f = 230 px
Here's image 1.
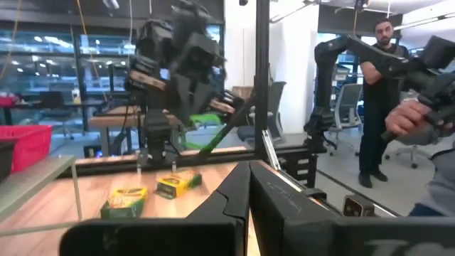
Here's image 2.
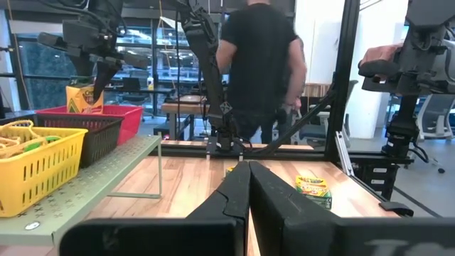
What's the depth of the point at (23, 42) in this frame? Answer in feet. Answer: 11.6 feet.
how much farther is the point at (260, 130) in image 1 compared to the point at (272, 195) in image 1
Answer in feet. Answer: 2.4 feet.
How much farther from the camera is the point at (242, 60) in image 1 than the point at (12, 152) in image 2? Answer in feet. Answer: 12.7 feet.
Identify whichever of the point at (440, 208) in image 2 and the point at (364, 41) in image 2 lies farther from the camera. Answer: The point at (364, 41) in image 2.
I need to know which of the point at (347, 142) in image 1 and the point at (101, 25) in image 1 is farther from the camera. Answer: The point at (347, 142) in image 1.
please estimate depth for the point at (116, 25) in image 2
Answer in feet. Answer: 1.4 feet.
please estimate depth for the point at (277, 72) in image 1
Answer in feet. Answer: 13.0 feet.
